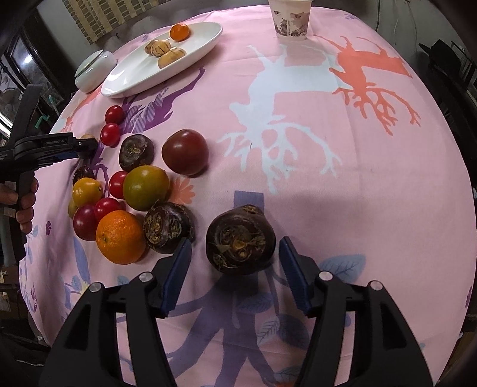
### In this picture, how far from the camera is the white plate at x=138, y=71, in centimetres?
26.9 cm.

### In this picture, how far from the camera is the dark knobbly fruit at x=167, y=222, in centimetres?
12.5 cm.

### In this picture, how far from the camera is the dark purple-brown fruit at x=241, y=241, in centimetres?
10.0 cm.

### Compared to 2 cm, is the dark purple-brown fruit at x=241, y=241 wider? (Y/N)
Y.

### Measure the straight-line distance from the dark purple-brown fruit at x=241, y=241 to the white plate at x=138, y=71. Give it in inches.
14.9 in.

